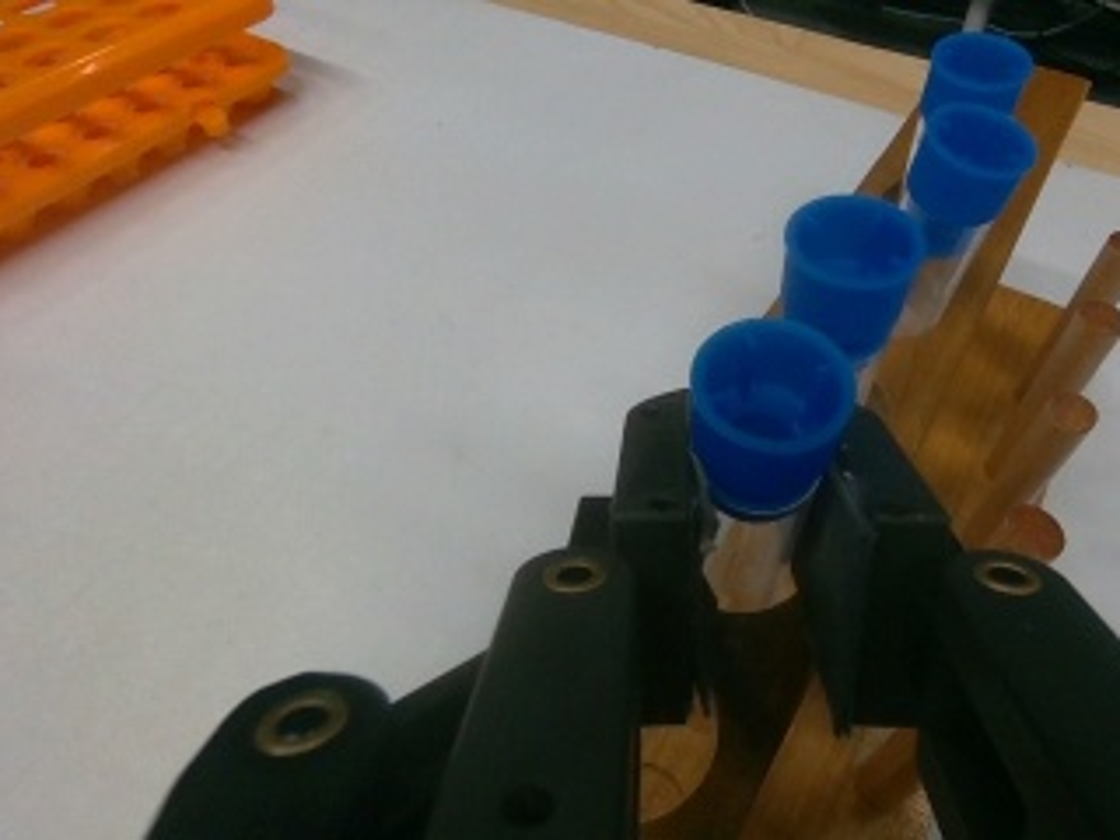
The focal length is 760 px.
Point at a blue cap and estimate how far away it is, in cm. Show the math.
Position in the image: (771, 355)
Edge pixels: (771, 320), (771, 516)
Size in pixels = 516 - 320 = 196 px
Real size ≈ 2.2 cm
Distance = focal length * real size / size in pixels = 760 * 2.2 / 196 = 8.5 cm
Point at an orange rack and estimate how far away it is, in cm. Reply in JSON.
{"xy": [75, 82], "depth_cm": 26.7}
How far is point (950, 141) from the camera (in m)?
0.103
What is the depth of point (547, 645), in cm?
6.2
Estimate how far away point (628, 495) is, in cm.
8.0
